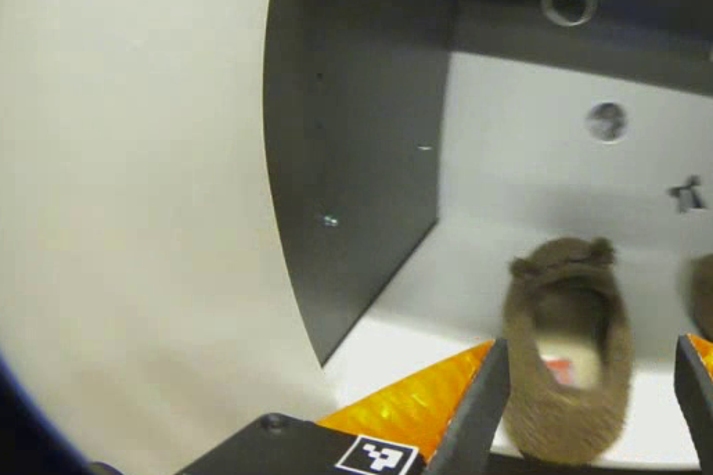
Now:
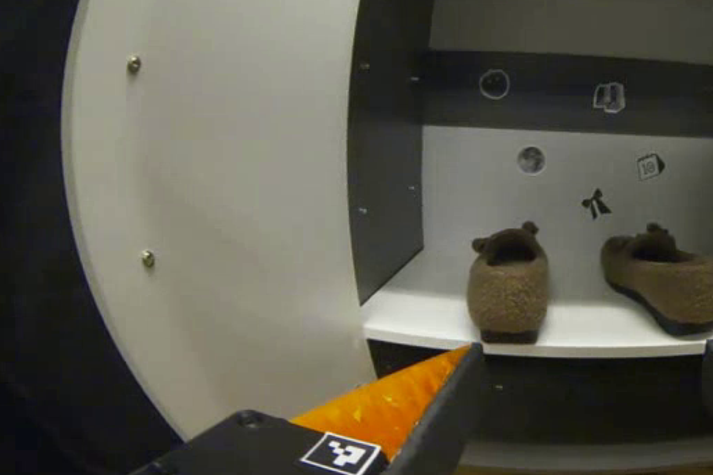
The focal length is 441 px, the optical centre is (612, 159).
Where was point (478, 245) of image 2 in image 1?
[518, 270]
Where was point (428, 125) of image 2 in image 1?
[460, 51]
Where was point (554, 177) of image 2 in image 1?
[637, 151]
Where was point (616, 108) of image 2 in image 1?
out of view
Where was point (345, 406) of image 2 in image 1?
on the gripper
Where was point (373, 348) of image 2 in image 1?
hidden
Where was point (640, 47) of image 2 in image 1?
out of view
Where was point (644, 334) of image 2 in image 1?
out of view
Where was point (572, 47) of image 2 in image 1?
out of view
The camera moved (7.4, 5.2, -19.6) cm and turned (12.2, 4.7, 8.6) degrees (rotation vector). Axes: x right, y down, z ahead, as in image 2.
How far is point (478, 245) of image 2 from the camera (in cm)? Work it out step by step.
In image 1: (518, 270)
Lens distortion: too large to triangulate
Depth by eye: about 47.2 cm
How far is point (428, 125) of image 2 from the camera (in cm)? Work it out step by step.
In image 1: (460, 51)
Lens distortion: too large to triangulate
Depth by eye: about 56.7 cm
